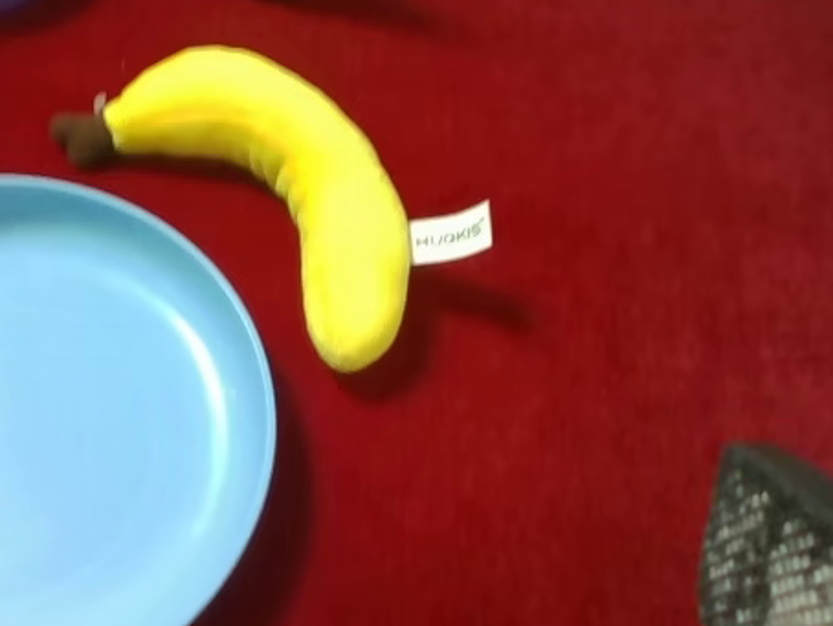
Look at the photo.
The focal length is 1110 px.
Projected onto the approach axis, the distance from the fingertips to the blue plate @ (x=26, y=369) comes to 293 mm.
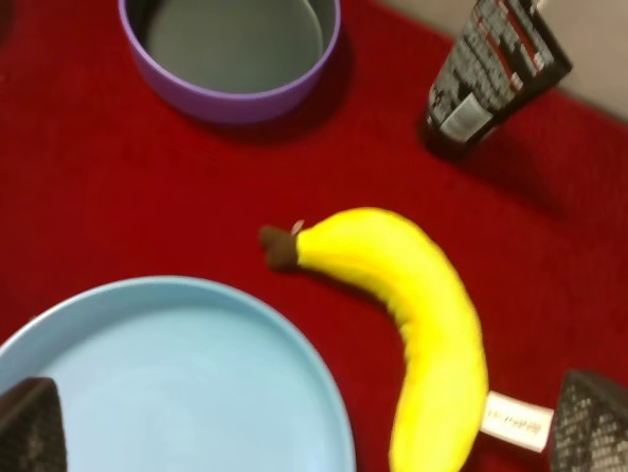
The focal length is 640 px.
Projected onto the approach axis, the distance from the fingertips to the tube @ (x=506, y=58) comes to 279 mm.
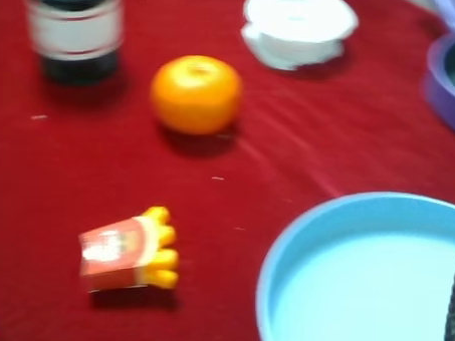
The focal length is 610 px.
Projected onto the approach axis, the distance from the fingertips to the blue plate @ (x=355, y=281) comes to 271 mm.
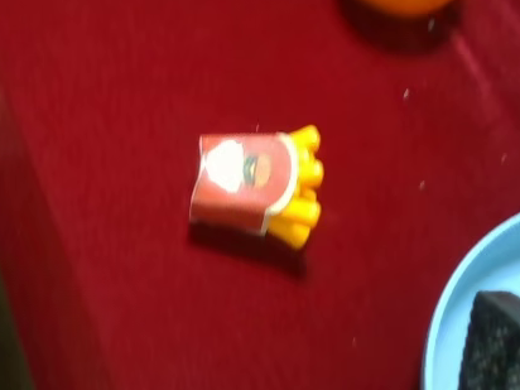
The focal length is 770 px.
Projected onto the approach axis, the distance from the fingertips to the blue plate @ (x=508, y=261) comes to 220 mm.
